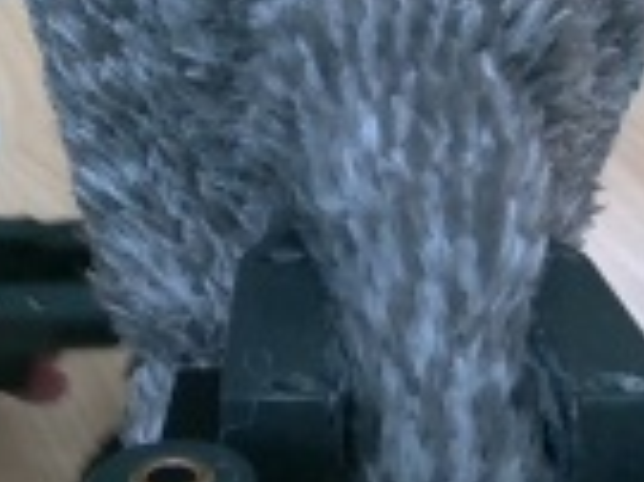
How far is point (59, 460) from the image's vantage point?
33.6 cm

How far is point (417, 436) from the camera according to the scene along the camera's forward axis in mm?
77

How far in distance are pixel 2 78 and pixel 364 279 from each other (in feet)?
1.25

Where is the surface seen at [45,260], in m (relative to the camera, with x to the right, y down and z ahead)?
(-0.072, 0.005, 0.270)

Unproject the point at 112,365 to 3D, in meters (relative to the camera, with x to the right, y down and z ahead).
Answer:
(-0.071, 0.042, 0.349)

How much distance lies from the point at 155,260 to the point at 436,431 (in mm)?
64

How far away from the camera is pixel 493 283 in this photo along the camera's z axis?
82 mm

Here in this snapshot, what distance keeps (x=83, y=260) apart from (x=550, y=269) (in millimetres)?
202

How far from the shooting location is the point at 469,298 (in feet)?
0.27

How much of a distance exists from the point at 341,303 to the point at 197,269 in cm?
4.6

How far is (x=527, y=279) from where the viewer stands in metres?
0.08

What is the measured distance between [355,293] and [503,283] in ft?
0.04

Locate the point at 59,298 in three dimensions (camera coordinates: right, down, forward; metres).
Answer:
(-0.068, 0.015, 0.268)

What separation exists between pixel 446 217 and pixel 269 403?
0.02 meters

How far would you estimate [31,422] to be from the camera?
13.62 inches

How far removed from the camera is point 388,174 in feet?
0.28

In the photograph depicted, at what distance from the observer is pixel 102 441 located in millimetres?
336

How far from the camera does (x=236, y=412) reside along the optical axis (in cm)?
7.5
